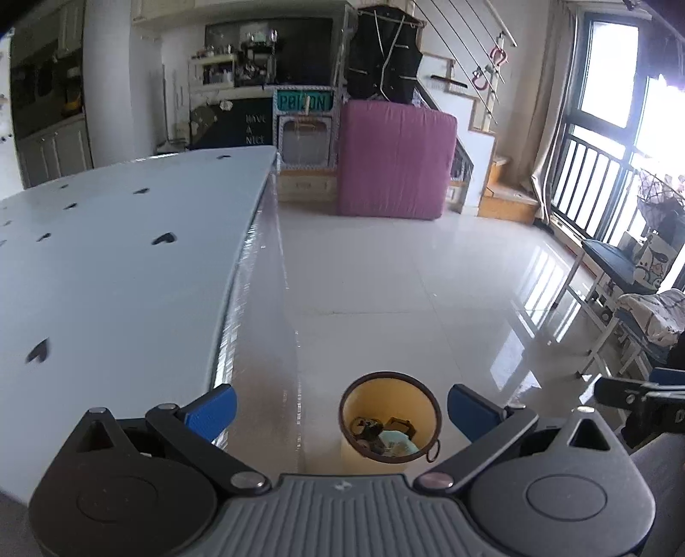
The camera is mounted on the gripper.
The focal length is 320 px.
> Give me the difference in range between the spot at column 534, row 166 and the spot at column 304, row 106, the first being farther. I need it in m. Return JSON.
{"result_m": 0.51}
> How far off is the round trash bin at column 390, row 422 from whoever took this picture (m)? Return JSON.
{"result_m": 0.85}
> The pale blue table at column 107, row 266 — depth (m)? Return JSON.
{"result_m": 0.25}
